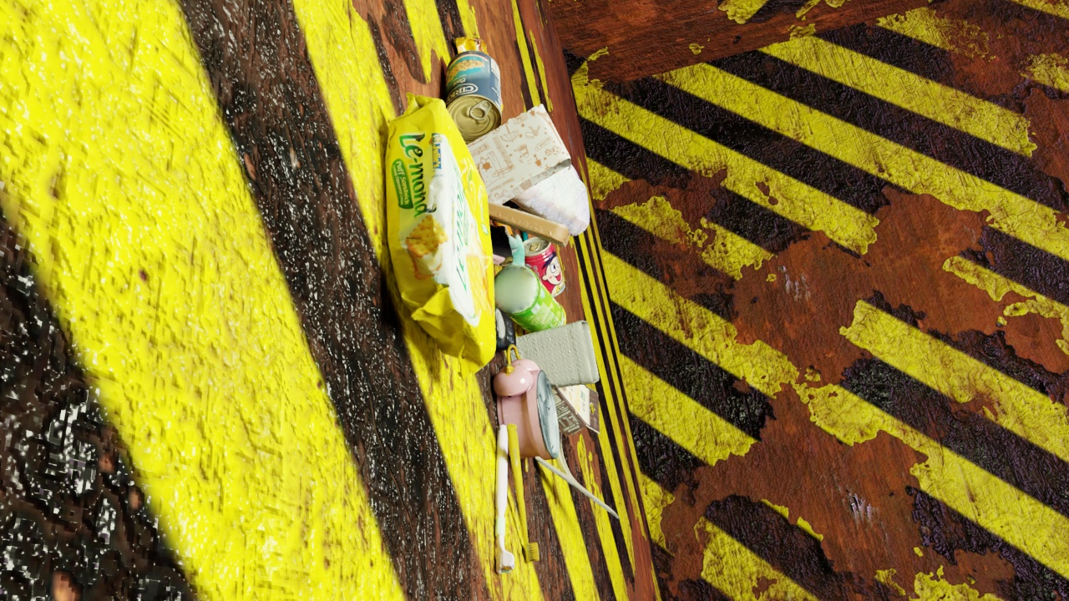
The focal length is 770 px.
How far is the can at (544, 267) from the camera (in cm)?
132.7
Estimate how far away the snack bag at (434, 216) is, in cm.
74.7
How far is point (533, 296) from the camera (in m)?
1.105
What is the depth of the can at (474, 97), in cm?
102.7
